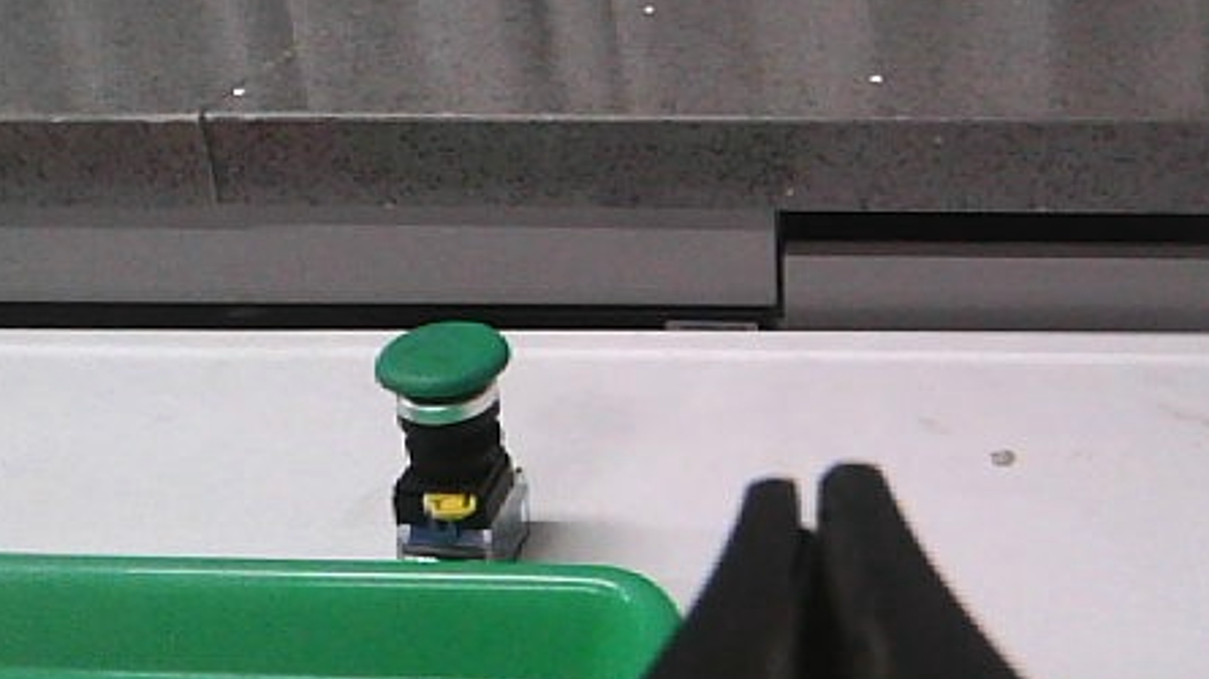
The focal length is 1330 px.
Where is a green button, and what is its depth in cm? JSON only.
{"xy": [449, 359], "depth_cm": 39.1}
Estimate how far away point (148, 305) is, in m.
0.573
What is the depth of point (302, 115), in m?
0.526
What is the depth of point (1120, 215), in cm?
54.3
